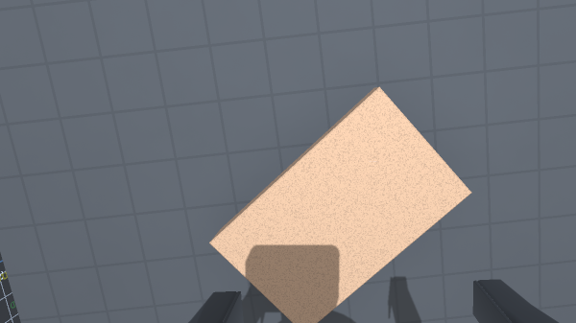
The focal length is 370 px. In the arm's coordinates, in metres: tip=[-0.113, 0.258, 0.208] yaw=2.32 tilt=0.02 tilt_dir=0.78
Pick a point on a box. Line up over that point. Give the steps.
Box: pixel (341, 212)
Spot straight below the gripper: (344, 209)
Offset right in the picture ≈ -0.001 m
Offset up in the picture ≈ -0.001 m
Picture right, in the arm's axes = (cos(yaw), sin(yaw)) = (cos(2.32), sin(2.32)) = (-0.681, 0.732)
Picture up, in the arm's axes = (-sin(yaw), cos(yaw)) = (-0.732, -0.681)
Move = offset right · picture right + offset up · picture up = -0.001 · (-0.681, 0.732) + (-0.001) · (-0.732, -0.681) = (0.001, 0.000) m
Target = tip + move = (-0.113, 0.258) + (0.001, 0.000) = (-0.112, 0.258) m
Length of the move = √(0.001² + 0.000²) = 0.001 m
Already lined up (within 0.02 m)? 0.001 < 0.02, so yes
